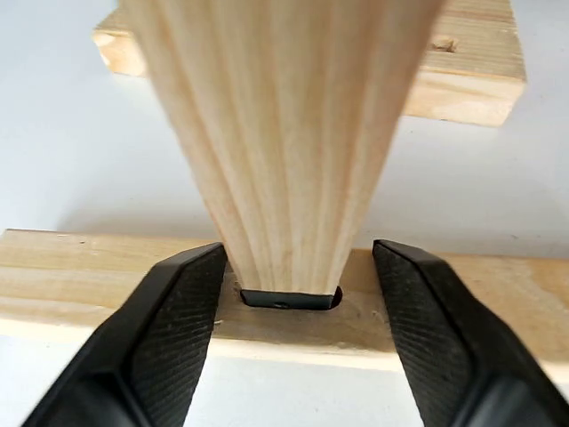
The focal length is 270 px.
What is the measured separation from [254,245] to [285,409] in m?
0.070

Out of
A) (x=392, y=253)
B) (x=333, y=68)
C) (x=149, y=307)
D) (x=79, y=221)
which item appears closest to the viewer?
(x=333, y=68)

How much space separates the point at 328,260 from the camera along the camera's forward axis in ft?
0.218

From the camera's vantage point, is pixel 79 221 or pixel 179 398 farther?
pixel 79 221

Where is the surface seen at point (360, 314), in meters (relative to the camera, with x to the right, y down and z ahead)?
(0.021, 0.026, 0.086)

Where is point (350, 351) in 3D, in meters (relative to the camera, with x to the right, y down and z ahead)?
(0.018, 0.037, 0.082)

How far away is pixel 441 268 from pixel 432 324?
0.59 inches

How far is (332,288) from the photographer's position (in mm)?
78

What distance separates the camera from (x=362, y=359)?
0.271 ft

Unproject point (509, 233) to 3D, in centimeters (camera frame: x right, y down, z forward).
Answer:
(9.4, 0.1, 11.7)

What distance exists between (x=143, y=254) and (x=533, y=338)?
0.133m

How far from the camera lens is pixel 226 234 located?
6.3cm

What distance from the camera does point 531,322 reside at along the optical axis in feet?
0.277

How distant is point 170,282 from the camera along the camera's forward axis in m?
0.064

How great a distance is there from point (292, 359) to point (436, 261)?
51mm

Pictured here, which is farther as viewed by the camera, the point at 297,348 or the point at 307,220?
the point at 297,348

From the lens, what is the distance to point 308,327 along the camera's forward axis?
0.085 meters

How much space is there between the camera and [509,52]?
13.6 centimetres

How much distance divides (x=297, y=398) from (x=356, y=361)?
33 millimetres

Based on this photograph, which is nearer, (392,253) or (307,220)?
(307,220)

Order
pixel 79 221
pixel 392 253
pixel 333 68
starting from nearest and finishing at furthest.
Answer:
pixel 333 68 < pixel 392 253 < pixel 79 221

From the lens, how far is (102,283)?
98 millimetres
